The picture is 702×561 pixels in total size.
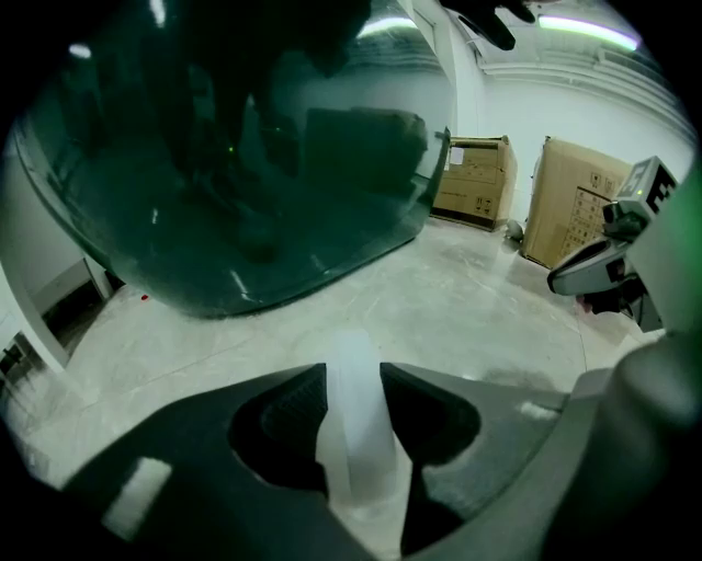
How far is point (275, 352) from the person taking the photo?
0.18 m

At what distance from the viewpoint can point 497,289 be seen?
0.29 meters

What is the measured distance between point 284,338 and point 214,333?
11.8 centimetres

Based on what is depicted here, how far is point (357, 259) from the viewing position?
319 mm

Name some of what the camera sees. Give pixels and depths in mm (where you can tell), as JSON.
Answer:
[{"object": "pale translucent handle", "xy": [353, 421]}, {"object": "bathtub", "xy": [241, 163], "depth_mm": 112}]

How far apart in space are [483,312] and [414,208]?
288 mm

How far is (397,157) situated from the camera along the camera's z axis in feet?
0.79

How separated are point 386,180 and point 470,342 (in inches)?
11.11

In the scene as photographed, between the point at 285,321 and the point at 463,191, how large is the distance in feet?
3.66

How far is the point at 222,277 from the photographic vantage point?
17.2 centimetres

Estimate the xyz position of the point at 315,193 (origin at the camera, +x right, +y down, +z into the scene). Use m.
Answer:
(-0.044, -0.107, 0.182)

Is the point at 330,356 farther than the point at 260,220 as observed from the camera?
Yes

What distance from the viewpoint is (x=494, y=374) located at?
14.4cm

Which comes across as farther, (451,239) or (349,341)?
(451,239)

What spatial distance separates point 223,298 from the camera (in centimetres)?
19.3

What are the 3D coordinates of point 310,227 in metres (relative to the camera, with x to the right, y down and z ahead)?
(-0.054, -0.072, 0.207)

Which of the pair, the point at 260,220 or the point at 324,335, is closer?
the point at 260,220

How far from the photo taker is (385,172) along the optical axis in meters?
0.24
